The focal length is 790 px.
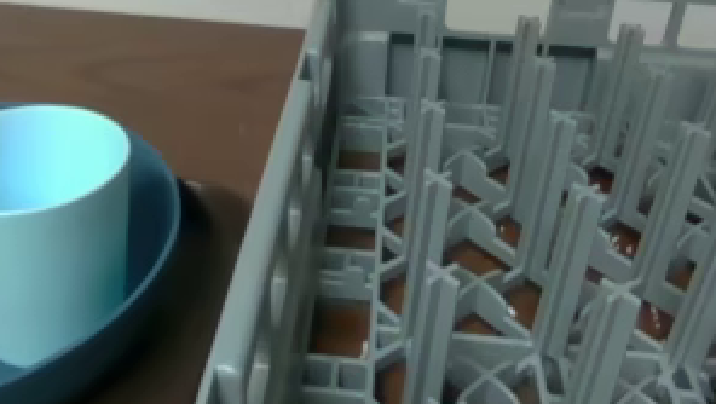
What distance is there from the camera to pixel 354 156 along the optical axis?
0.44 metres

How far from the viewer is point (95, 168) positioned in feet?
0.99

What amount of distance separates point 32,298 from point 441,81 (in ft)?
0.91

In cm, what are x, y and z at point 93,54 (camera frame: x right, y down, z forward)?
(-19.1, -10.6, 54.9)

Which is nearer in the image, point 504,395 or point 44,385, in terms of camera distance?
point 44,385

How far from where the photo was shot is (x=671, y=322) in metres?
0.35

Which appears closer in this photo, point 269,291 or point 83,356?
point 269,291

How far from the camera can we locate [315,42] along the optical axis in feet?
1.15

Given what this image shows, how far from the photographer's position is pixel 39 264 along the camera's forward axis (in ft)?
0.86

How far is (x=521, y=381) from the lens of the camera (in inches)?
12.26

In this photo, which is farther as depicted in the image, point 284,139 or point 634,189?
point 634,189

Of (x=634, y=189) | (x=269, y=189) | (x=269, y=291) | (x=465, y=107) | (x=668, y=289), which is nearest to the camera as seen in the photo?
(x=269, y=291)

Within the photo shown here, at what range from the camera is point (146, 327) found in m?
0.31

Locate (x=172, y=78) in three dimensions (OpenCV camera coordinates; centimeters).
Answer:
(-12.8, -8.5, 52.9)

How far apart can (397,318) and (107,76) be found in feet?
0.97

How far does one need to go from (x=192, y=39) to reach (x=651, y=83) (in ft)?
1.08

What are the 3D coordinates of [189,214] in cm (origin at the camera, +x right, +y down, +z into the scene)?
(-8.6, 0.6, 39.7)

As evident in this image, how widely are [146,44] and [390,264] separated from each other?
0.31m

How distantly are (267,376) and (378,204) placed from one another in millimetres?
179

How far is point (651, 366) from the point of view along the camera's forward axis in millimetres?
319

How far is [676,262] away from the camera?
37.7 centimetres

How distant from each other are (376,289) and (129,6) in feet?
1.24

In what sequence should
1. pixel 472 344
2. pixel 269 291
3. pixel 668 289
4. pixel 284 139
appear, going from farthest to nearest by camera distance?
pixel 668 289 > pixel 472 344 > pixel 284 139 > pixel 269 291
